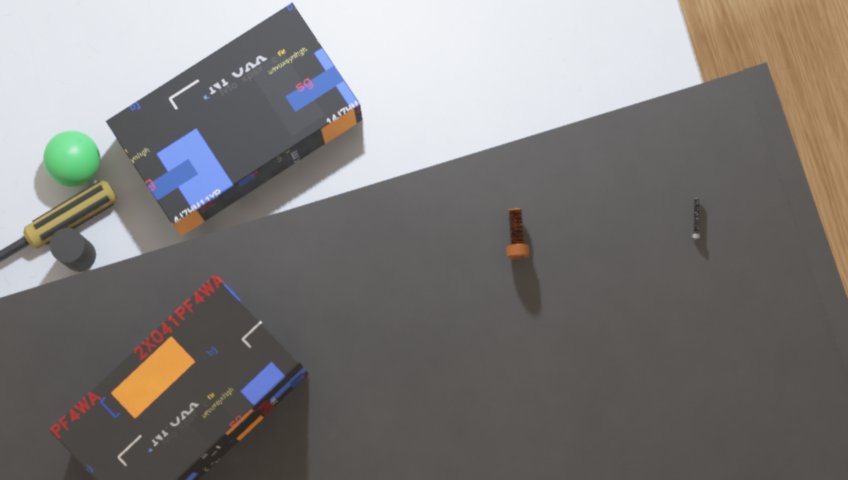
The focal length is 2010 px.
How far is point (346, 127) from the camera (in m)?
1.534
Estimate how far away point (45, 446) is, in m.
1.115
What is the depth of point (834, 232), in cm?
239.8
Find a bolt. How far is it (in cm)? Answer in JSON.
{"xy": [516, 236], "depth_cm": 112.1}
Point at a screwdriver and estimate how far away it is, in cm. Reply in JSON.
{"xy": [64, 217], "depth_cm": 151.5}
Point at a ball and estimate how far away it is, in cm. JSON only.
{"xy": [71, 158], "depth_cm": 149.9}
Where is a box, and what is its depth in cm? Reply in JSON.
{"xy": [236, 119], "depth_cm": 148.5}
